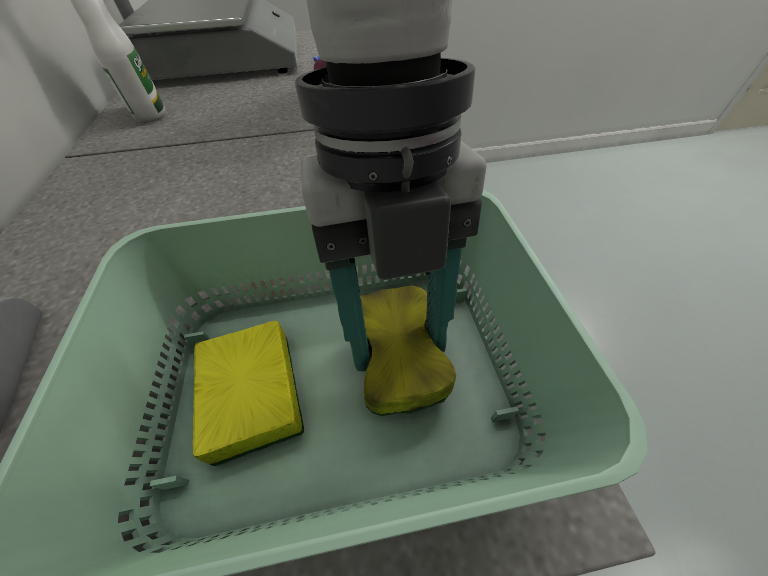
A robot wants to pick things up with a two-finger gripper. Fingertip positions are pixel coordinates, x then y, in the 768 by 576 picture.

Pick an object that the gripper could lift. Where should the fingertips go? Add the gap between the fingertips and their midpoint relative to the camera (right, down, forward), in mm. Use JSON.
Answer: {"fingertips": [[194, 460], [312, 402]], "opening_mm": 88, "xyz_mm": [-95, 105, 240]}

